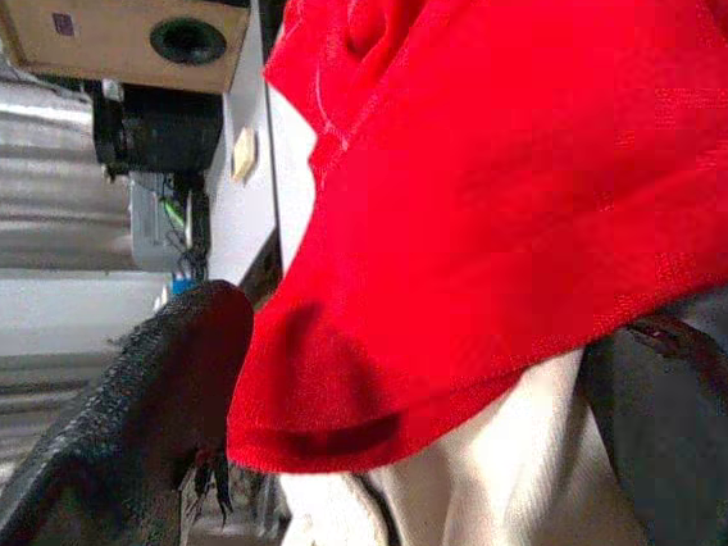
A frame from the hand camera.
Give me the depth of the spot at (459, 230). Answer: I'd say 9.7 cm.
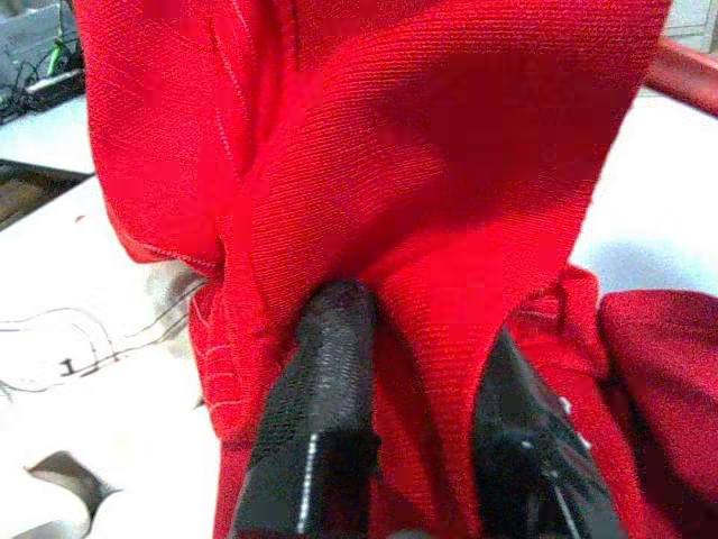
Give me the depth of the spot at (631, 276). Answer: I'd say 20.7 cm.
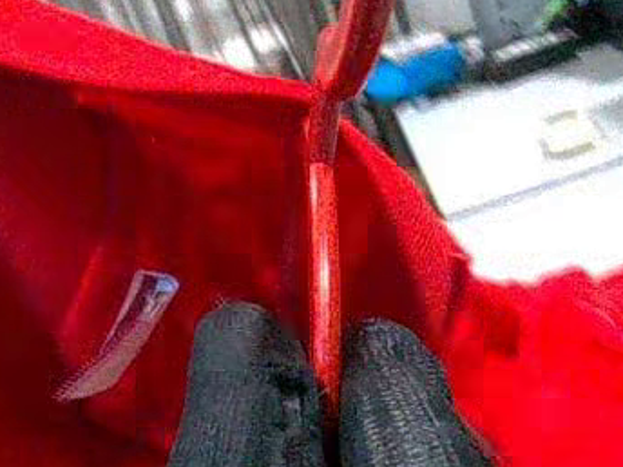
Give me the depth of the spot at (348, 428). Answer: I'd say 7.3 cm.
